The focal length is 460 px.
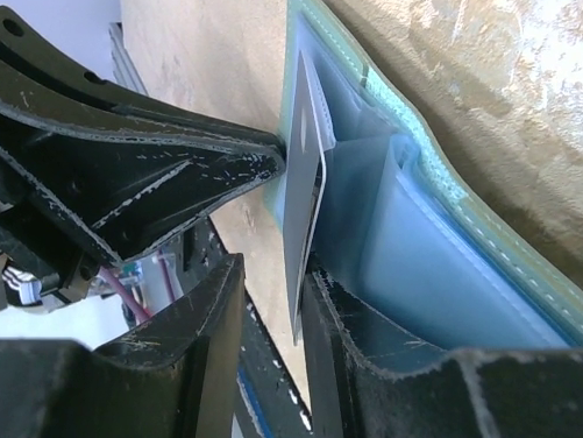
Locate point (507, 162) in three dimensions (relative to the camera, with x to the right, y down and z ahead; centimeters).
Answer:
(4.6, -1.2, 9.8)

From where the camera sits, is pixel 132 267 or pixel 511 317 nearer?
pixel 511 317

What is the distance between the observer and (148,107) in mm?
173

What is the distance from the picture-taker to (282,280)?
0.23m

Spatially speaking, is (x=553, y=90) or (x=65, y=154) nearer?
(x=553, y=90)

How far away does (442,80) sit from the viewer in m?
0.11

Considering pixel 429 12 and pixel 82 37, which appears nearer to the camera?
pixel 429 12

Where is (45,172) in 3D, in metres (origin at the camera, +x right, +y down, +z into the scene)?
(-0.090, -0.017, 0.162)

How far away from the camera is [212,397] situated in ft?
0.29

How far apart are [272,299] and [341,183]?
0.13 meters

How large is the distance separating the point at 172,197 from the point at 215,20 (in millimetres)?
114

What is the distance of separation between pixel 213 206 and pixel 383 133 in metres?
0.10

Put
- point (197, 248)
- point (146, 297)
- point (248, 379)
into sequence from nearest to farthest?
point (248, 379)
point (197, 248)
point (146, 297)

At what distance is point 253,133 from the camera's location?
0.18m

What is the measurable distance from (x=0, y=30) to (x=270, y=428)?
9.57 inches

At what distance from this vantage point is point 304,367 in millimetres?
222

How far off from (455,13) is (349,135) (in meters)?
0.04

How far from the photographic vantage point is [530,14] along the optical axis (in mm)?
87

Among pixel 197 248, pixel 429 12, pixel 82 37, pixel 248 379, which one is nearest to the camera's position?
pixel 429 12

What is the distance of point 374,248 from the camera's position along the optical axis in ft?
0.40

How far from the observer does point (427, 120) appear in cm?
11.7

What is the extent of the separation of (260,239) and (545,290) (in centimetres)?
17.3

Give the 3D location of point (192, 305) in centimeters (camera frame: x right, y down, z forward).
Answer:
(-2.1, 1.8, 9.7)
